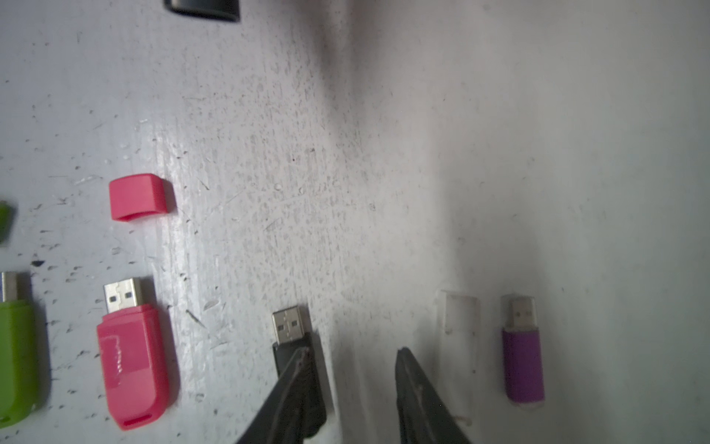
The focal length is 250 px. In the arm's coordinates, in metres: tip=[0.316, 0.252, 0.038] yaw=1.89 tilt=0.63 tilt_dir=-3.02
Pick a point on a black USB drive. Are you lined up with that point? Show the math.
Black USB drive: pixel (292, 334)
Spot straight below the gripper: (346, 341)
Error right in the picture ≈ -0.025 m
Error up in the picture ≈ 0.004 m
Picture right, in the arm's axes = (cos(yaw), sin(yaw)) = (cos(1.89), sin(1.89)) = (-0.314, 0.949)
Picture up, in the arm's axes = (-sin(yaw), cos(yaw)) = (-0.949, -0.314)
Move = error right · picture right + error up · picture up = -0.025 · (-0.314, 0.949) + 0.004 · (-0.949, -0.314) = (0.004, -0.025) m
New position = tip + move = (0.316, 0.252) + (0.004, -0.025) = (0.320, 0.227) m
Distance to move = √(0.004² + (-0.025)²) = 0.025 m
Lined up (within 0.02 m)? 0.025 ≥ 0.02, so no
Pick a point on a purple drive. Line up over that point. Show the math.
Purple drive: pixel (523, 345)
Spot straight below the gripper: (346, 341)
Error right in the picture ≈ 0.088 m
Error up in the picture ≈ -0.003 m
Picture right, in the arm's axes = (cos(yaw), sin(yaw)) = (cos(1.89), sin(1.89)) = (-0.314, 0.949)
Picture up, in the arm's axes = (-sin(yaw), cos(yaw)) = (-0.949, -0.314)
Move = error right · picture right + error up · picture up = 0.088 · (-0.314, 0.949) + (-0.003) · (-0.949, -0.314) = (-0.025, 0.084) m
New position = tip + move = (0.316, 0.252) + (-0.025, 0.084) = (0.291, 0.336) m
Distance to move = √((-0.025)² + 0.084²) = 0.088 m
Already lined up (within 0.02 m)? 0.088 ≥ 0.02, so no
